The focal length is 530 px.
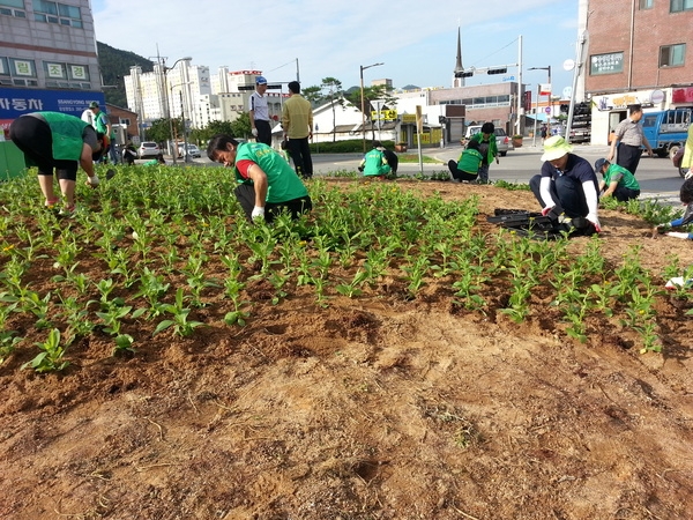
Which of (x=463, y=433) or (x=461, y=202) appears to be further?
(x=461, y=202)

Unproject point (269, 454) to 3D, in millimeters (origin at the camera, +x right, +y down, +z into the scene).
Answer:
(-302, 766, 2074)

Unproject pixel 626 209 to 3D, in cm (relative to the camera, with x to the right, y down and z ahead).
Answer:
(370, -66, 697)

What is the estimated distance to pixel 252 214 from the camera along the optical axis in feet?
15.3

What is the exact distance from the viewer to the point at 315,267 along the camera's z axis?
153 inches

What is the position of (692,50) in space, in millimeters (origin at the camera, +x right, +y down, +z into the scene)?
(22797, -13815, 34750)

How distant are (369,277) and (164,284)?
4.61ft

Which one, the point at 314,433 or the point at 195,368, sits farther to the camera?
the point at 195,368

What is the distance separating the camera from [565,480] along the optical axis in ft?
6.58

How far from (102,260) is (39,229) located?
121 centimetres

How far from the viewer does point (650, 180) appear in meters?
12.7

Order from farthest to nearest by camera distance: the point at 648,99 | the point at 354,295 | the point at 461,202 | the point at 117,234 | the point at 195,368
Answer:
the point at 648,99 → the point at 461,202 → the point at 117,234 → the point at 354,295 → the point at 195,368

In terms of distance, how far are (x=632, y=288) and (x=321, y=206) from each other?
3.35 metres

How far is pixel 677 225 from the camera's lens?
5.82m

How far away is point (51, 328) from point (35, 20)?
39.4 meters

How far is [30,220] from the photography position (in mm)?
5172

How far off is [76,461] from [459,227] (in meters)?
3.89

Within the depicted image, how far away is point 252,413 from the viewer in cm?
235

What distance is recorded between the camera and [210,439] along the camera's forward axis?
2.17 meters

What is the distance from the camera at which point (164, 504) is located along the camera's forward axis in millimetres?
1825

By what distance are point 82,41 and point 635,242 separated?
40.7 metres

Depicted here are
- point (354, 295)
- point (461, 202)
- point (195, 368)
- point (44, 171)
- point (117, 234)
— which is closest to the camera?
point (195, 368)
